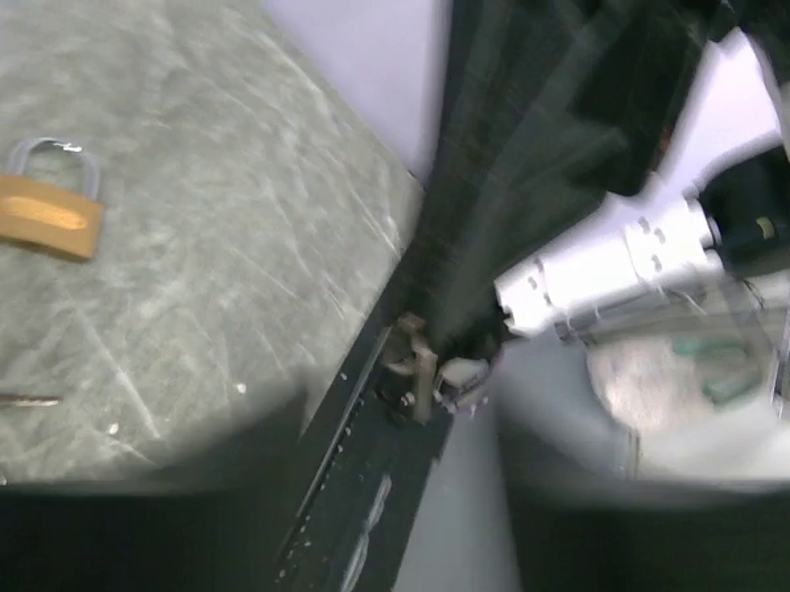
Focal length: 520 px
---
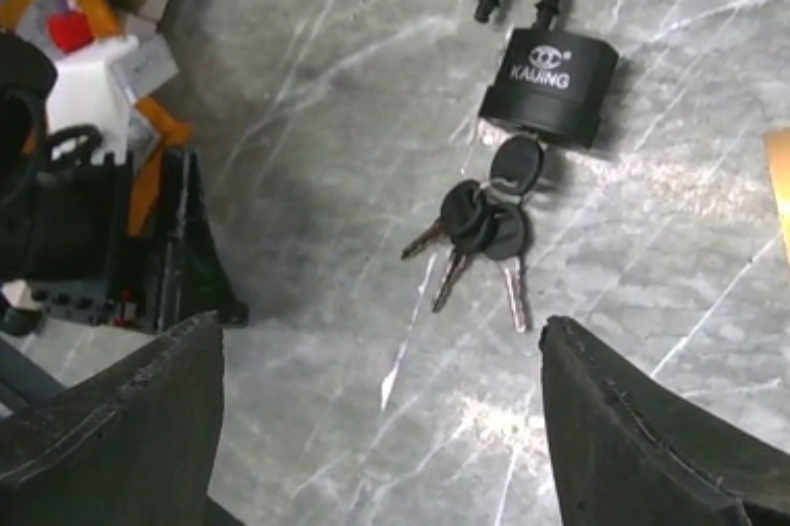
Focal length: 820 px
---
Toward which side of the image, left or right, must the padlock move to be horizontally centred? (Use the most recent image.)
Left.
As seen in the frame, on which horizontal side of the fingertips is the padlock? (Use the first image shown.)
Left.
